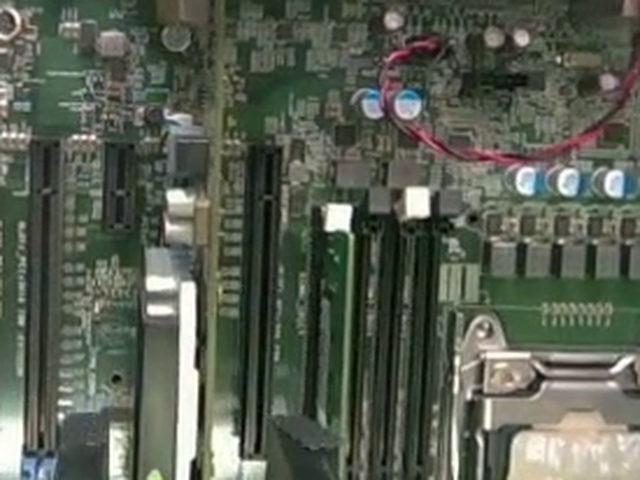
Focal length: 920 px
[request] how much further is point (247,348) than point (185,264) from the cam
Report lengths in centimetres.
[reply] about 7.0 centimetres
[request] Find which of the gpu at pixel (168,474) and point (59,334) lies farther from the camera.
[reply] point (59,334)
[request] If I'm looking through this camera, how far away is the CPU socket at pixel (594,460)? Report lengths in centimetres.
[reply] about 29.2 centimetres
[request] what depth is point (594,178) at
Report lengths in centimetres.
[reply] about 28.5 centimetres
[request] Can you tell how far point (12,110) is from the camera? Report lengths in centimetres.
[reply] about 24.8 centimetres
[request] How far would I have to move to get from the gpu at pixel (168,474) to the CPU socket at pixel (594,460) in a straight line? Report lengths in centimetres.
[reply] about 14.9 centimetres
